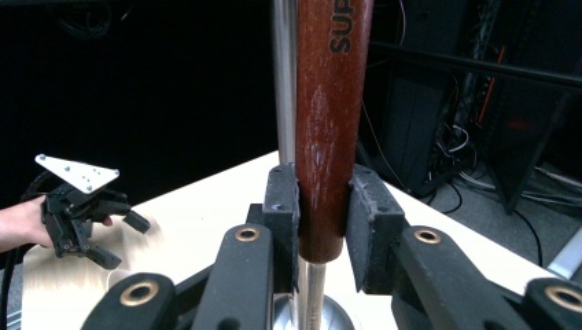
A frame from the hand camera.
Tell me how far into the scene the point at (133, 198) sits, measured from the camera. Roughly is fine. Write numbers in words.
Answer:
One thousand two hundred twenty-three millimetres.
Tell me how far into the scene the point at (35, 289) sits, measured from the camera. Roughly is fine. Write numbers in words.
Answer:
Four hundred twenty-one millimetres.
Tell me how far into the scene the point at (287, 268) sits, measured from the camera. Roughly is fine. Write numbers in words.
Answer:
Seventy-six millimetres.
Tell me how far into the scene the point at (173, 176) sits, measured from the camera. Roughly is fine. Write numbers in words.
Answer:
One thousand two hundred eighty-seven millimetres.
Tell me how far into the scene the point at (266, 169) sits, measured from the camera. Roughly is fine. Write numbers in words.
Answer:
Six hundred sixty millimetres.
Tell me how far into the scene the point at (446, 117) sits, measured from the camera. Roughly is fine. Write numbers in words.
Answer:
One thousand four hundred eighty-six millimetres.
